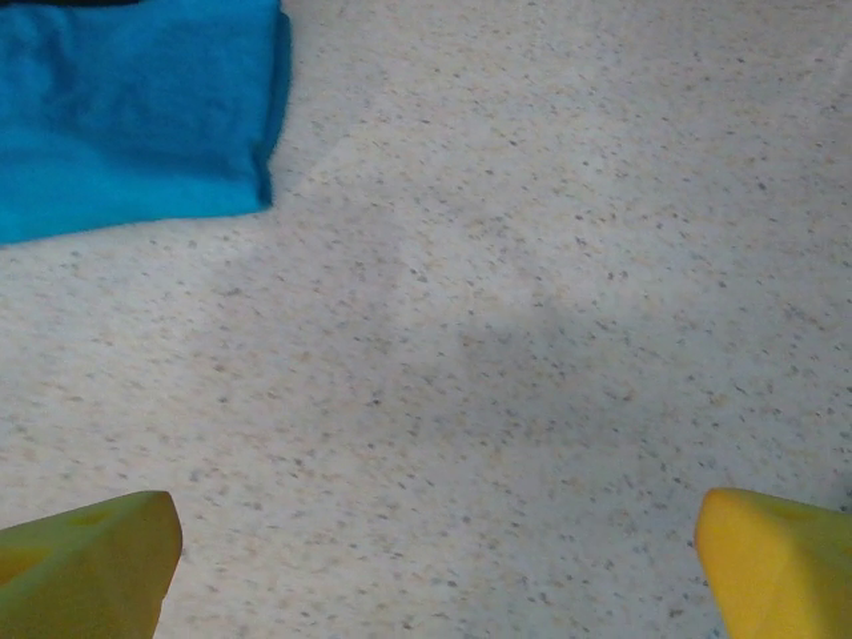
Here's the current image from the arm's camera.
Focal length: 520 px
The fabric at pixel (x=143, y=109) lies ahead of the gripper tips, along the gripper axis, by 275 millimeters.
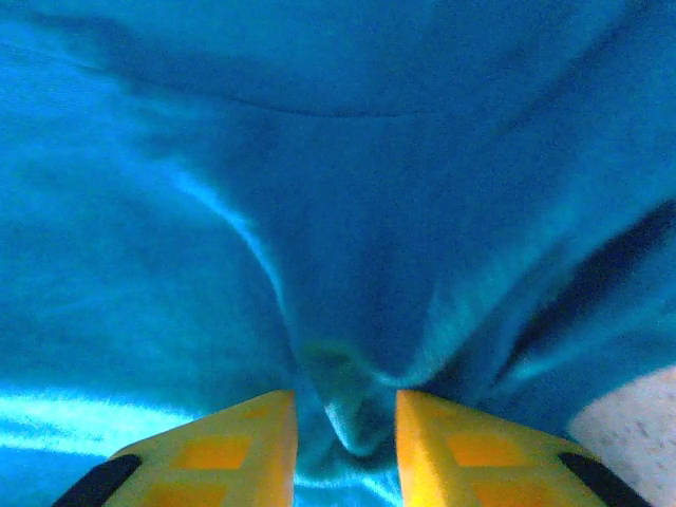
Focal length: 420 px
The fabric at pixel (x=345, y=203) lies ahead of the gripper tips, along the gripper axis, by 22 millimeters.
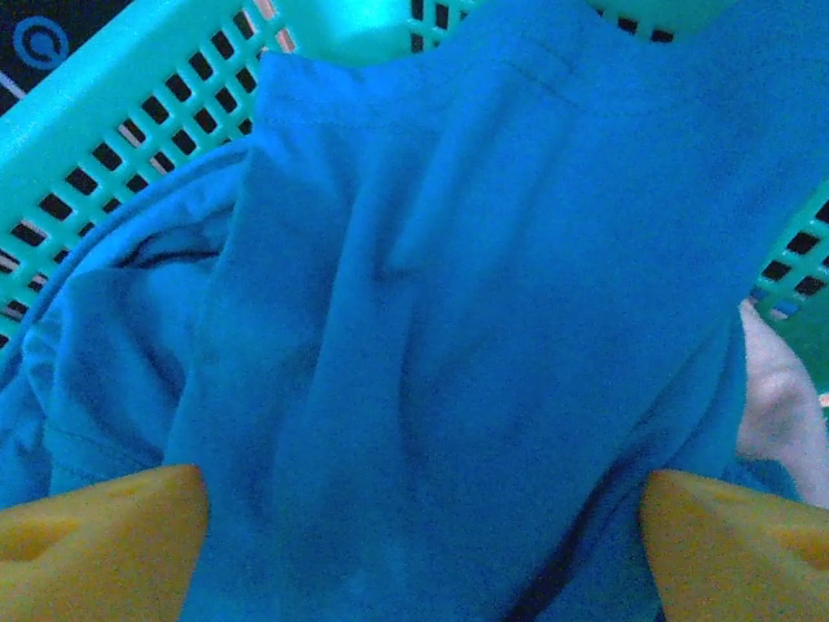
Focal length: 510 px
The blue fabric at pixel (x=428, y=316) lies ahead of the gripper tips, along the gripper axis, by 25 millimeters.
